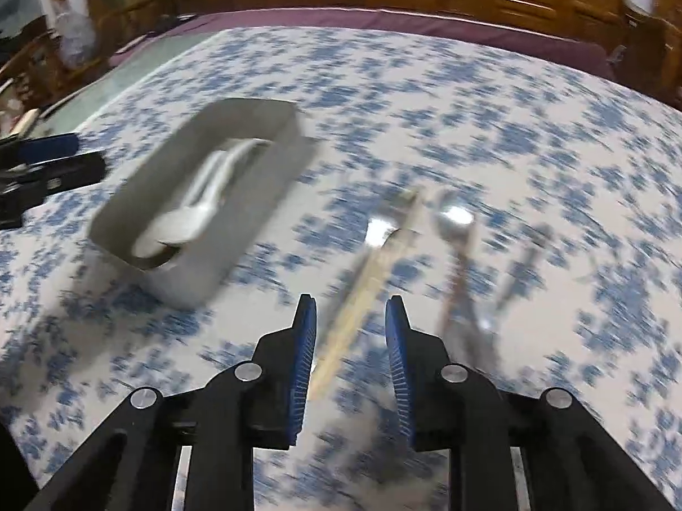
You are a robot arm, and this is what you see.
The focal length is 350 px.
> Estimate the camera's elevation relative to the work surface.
8.3 inches
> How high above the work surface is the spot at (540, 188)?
0.0 inches
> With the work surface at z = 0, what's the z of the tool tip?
3.5 inches
